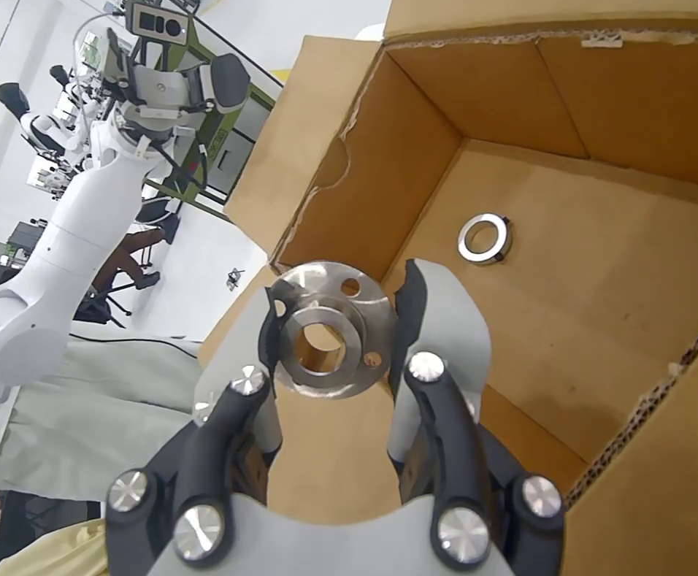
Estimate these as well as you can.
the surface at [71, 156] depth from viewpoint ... 2482 mm
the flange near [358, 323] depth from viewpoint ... 123 mm
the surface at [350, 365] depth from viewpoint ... 122 mm
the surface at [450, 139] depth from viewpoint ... 401 mm
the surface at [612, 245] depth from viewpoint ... 280 mm
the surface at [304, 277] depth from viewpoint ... 128 mm
